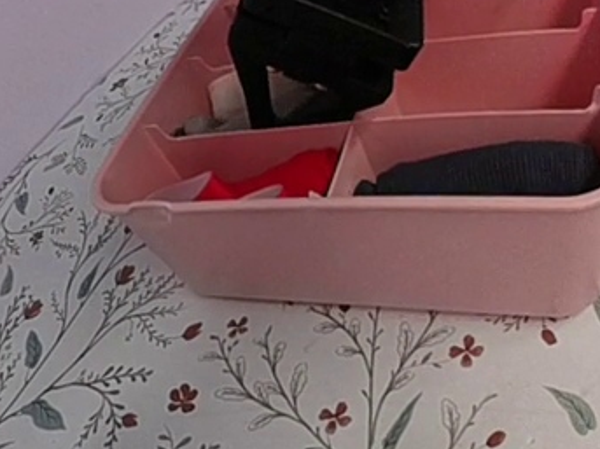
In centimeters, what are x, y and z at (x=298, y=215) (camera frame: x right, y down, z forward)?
(-0.1, -0.3, 21.7)

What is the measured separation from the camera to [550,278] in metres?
0.208

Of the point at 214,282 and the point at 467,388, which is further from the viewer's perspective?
the point at 214,282

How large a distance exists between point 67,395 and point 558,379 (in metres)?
0.251

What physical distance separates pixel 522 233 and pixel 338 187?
0.083 m

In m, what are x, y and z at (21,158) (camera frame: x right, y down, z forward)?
(-0.258, -0.065, 0.513)

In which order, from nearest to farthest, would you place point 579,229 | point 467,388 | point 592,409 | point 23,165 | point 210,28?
1. point 579,229
2. point 592,409
3. point 467,388
4. point 210,28
5. point 23,165

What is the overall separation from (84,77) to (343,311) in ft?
1.316

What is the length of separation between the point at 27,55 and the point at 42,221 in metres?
0.175

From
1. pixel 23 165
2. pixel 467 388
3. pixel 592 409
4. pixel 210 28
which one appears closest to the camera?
pixel 592 409

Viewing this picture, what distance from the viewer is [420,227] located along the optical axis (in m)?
0.203

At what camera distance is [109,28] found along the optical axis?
557mm

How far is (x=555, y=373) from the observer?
22.2 cm

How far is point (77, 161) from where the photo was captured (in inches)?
18.43

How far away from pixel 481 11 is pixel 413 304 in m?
0.170

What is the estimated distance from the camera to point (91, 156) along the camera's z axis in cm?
46.4

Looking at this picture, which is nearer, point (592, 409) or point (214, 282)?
point (592, 409)

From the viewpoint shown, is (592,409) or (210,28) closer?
(592,409)

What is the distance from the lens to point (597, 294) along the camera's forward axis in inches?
9.02

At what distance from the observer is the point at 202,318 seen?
30.8 centimetres

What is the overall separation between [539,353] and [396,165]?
0.334 ft

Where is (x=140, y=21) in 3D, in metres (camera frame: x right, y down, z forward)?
(-0.163, -0.215, 0.586)

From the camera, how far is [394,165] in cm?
26.2
